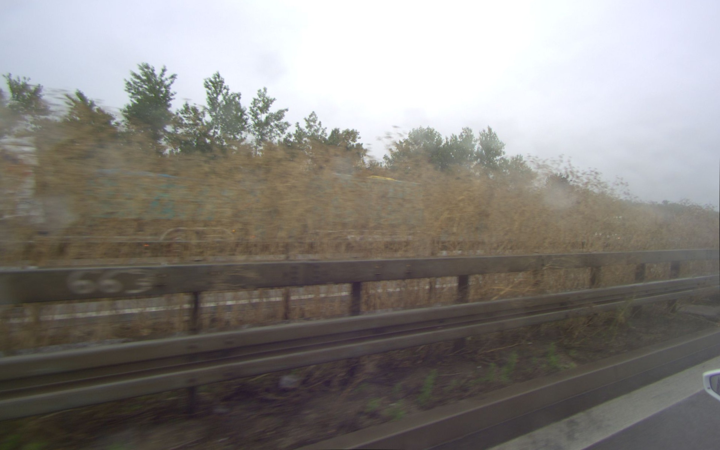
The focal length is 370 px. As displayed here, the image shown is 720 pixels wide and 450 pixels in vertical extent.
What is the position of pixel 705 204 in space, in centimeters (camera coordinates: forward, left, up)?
(1098, -1020, 67)

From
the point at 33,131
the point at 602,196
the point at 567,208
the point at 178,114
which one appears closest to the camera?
the point at 33,131

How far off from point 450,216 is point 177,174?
111 inches

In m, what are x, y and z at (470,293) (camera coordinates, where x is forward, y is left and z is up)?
(3.87, -1.12, -0.66)

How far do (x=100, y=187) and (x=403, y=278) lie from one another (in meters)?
2.67

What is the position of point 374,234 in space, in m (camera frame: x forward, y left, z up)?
(3.68, -0.12, -0.07)

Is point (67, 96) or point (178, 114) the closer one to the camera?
point (67, 96)

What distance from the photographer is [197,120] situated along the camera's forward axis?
10.8ft

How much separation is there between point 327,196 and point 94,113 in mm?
1983

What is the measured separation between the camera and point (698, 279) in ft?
19.3

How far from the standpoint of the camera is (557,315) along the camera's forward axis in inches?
169

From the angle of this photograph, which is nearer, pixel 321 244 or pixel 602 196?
pixel 321 244

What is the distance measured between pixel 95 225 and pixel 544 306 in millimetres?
4451

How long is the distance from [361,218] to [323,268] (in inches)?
29.4

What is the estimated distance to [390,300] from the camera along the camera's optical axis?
12.8 ft

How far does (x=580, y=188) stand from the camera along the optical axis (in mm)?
5678

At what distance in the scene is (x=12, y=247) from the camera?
2709 millimetres

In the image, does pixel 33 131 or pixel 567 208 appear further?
pixel 567 208

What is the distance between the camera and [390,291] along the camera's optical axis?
13.2 ft

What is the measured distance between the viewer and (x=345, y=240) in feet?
11.5

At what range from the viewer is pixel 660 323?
212 inches

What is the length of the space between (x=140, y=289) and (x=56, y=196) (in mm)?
1074

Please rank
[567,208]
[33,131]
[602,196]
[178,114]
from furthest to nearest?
[602,196] > [567,208] > [178,114] > [33,131]
